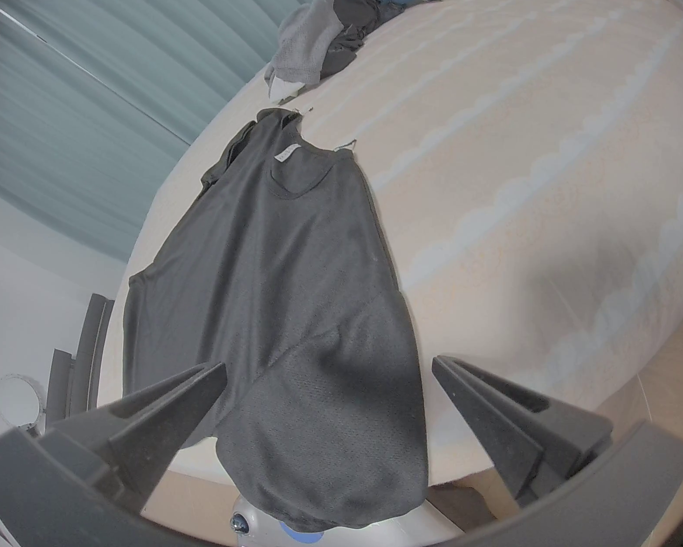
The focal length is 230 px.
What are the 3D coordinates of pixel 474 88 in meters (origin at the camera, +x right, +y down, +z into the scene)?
(0.114, -0.148, 0.137)

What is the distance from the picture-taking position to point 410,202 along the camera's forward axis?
14.0 cm

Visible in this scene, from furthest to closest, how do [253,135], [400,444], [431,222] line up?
[253,135]
[431,222]
[400,444]

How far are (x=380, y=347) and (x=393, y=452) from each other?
0.05m

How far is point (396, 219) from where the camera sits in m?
0.14

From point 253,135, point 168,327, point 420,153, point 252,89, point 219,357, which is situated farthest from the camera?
point 252,89

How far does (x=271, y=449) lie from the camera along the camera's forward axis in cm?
11.5

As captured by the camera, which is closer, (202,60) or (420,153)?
(420,153)

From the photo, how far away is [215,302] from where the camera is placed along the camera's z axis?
21.1 centimetres

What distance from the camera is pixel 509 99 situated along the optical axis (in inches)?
4.60

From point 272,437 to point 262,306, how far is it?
3.78 inches

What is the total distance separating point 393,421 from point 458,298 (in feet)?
0.21

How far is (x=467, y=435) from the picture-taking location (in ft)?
0.28

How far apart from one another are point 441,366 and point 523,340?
3.9 cm

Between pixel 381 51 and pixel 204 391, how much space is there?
416 mm

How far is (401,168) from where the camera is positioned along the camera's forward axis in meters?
0.15

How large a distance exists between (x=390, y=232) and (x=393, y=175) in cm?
4.8

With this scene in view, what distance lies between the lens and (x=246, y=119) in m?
0.47

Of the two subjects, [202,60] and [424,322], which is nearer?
[424,322]

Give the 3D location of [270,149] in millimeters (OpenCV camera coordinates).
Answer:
(-95, -167, 271)

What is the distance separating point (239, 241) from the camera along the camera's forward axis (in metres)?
0.23

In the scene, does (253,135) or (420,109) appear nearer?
(420,109)

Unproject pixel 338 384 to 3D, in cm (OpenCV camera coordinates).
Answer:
(-0.1, 5.7, 11.2)
